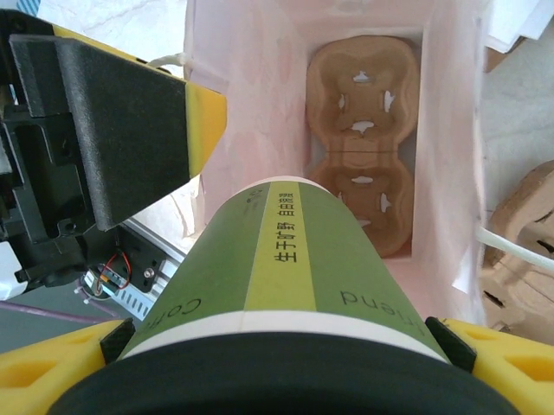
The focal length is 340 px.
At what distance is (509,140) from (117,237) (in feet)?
1.62

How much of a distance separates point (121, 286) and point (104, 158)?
448 mm

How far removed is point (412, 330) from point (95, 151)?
9.9 cm

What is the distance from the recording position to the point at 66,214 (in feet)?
0.40

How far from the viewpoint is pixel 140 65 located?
4.07 inches

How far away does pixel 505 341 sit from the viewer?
7.3 cm

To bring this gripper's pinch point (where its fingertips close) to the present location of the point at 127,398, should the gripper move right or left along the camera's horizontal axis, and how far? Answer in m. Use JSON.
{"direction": "left", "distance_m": 0.023}

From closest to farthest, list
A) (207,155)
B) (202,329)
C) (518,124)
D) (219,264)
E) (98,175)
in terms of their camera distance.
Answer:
(202,329), (219,264), (98,175), (207,155), (518,124)

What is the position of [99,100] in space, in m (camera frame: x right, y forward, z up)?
(-0.051, 0.098, 0.031)

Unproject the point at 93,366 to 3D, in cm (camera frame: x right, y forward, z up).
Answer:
(-3.9, 7.3, -3.4)

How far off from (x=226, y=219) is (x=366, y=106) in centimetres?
27.6

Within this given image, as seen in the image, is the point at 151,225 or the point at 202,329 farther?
the point at 151,225

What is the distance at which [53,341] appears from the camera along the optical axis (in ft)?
0.25

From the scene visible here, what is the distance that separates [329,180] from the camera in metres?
0.36

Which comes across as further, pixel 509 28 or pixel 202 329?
pixel 509 28

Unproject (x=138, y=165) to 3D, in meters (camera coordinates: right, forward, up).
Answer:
(-0.046, 0.116, 0.015)

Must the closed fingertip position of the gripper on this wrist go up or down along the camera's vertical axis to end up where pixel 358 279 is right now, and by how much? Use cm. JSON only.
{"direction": "up", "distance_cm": 2.0}

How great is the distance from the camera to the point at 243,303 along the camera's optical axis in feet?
0.20

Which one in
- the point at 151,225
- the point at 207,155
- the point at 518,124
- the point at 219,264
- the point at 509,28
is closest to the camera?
the point at 219,264

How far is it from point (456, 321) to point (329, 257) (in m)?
0.04

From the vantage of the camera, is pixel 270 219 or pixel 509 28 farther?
pixel 509 28

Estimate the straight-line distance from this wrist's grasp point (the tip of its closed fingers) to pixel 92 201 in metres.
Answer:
0.08

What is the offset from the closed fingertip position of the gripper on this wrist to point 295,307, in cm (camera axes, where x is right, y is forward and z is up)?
(0.3, -3.3, 1.8)

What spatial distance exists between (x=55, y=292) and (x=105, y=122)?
1.854 feet

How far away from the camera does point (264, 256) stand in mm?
76

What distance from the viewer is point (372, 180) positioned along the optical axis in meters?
0.35

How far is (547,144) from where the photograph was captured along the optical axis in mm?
321
